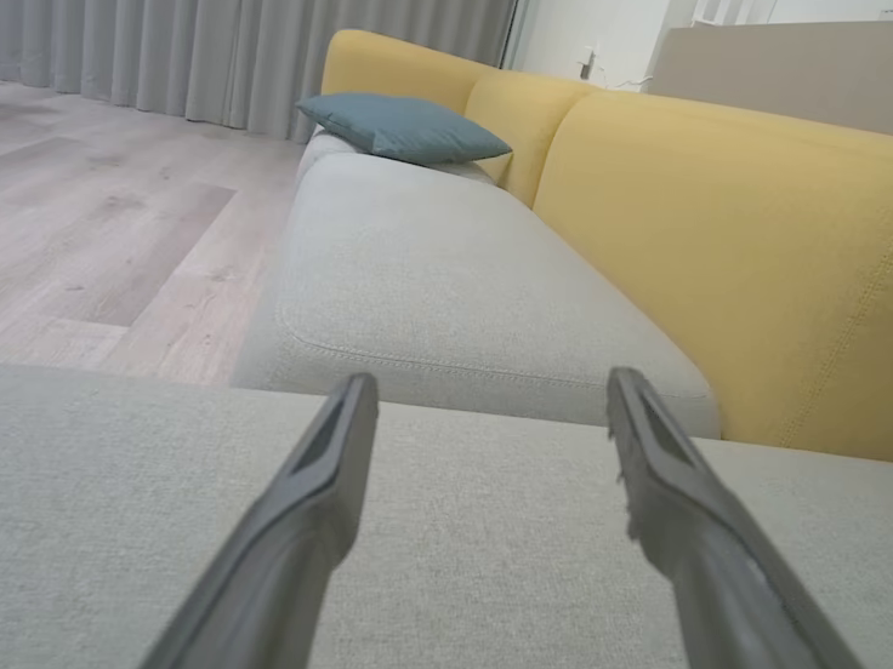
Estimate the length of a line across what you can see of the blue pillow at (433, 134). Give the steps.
Actual span ~ 64.6 cm
Edges: (297, 105), (509, 151)
Span in pixels = sqrt((509 - 297)**2 + (151 - 105)**2) = 217 px
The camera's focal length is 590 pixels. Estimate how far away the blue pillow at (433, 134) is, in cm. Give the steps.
Depth = focal length * actual span / span in pixels = 590 * 64.6 / 217 = 175.6 cm
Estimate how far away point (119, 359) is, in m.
1.034
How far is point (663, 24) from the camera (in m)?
1.751
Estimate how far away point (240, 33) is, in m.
3.197
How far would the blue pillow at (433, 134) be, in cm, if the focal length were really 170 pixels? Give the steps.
Depth = focal length * actual span / span in pixels = 170 * 64.6 / 217 = 50.6 cm
